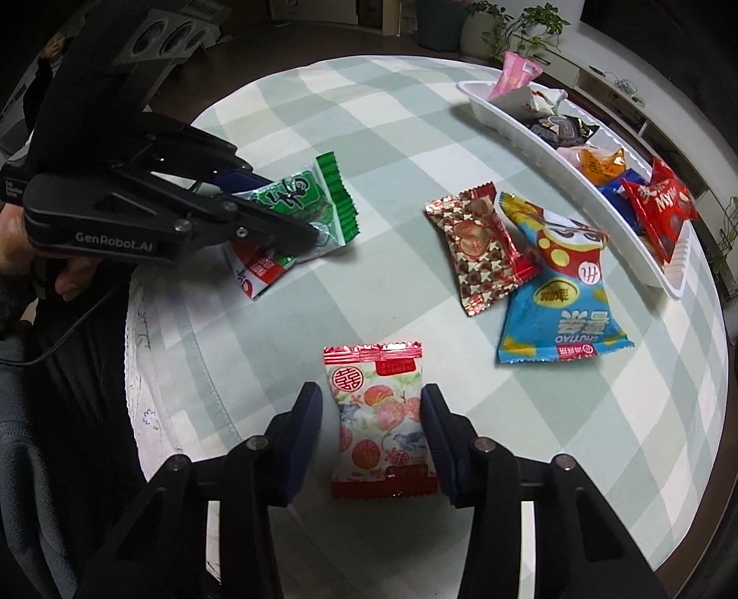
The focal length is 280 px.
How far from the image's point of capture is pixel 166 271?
0.147 meters

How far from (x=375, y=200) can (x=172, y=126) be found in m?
0.140

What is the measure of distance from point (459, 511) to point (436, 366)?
0.072m

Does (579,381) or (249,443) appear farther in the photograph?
(579,381)

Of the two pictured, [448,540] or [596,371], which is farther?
[596,371]

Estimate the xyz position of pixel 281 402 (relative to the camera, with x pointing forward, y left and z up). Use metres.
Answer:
(0.121, 0.041, -0.038)

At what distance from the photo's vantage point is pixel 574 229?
12.0cm

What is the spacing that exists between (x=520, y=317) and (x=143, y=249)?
0.532ft

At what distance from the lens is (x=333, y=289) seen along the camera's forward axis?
0.144 m

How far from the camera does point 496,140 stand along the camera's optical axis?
19.8 cm

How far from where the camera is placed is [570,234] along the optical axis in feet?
0.370

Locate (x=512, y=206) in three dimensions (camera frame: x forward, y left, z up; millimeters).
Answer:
(139, -83, 66)

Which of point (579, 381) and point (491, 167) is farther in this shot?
point (491, 167)

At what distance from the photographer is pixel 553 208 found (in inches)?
6.61

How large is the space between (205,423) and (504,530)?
0.131 meters

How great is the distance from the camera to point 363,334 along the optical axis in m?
0.135

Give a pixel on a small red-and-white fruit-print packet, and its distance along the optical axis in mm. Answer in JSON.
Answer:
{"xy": [380, 424], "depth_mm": 114}

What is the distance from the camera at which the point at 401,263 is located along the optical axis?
5.90 inches
